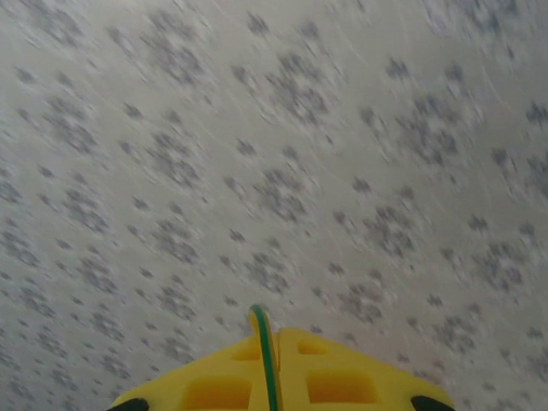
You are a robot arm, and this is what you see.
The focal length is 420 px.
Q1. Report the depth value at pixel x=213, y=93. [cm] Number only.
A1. 28.3

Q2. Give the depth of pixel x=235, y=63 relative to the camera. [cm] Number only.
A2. 26.7

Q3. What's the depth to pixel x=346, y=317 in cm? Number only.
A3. 39.0

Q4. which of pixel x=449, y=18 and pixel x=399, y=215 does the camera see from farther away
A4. pixel x=399, y=215

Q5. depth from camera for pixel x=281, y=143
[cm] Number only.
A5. 29.5

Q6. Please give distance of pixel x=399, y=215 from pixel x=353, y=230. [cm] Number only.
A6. 3.7

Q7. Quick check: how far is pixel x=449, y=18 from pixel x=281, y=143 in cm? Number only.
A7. 12.8

